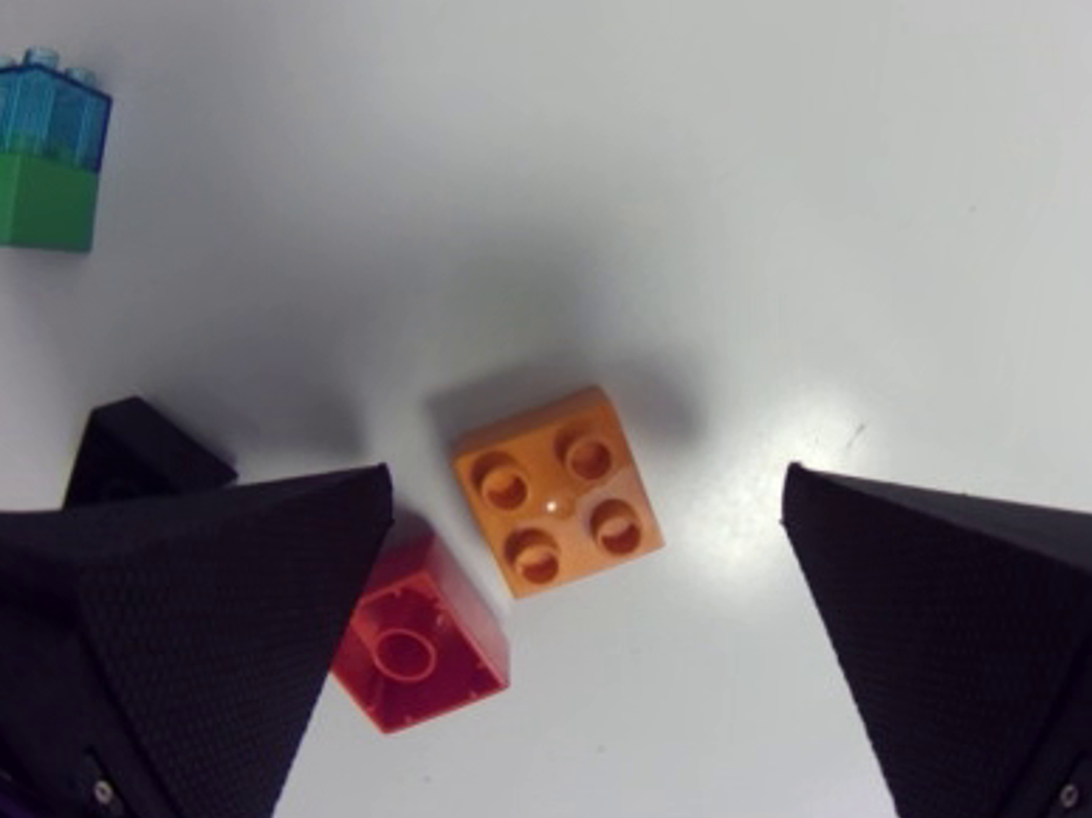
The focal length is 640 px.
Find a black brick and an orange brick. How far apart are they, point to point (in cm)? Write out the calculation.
Black brick: pixel (142, 452), depth ≈ 10.2 cm
Orange brick: pixel (560, 489), depth ≈ 11.7 cm
Gap across the image ≈ 8.3 cm
Depth gap = 11.7 − 10.2 = 1.5 cm
Total distance = √(gap across the image² + depth gap²) = √(8.3² + 1.5²) = 8.4 cm
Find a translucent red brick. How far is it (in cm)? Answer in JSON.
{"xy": [419, 641], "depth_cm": 11.5}
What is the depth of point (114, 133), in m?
0.117
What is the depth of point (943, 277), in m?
0.143
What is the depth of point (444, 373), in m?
0.130
